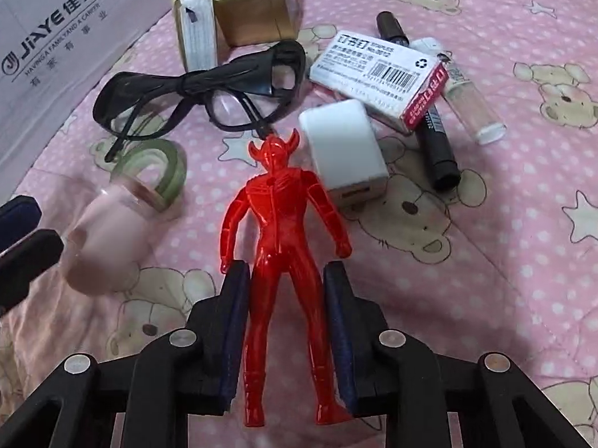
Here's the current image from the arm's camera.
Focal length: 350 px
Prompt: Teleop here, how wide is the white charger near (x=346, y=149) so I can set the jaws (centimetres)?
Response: About 3.0cm.

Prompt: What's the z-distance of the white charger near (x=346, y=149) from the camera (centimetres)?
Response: About 14.8cm.

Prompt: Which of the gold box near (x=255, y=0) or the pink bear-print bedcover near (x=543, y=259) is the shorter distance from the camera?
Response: The pink bear-print bedcover.

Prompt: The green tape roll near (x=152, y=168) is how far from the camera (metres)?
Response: About 0.194m.

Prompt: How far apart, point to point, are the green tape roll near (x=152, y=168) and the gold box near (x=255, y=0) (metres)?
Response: About 0.126m.

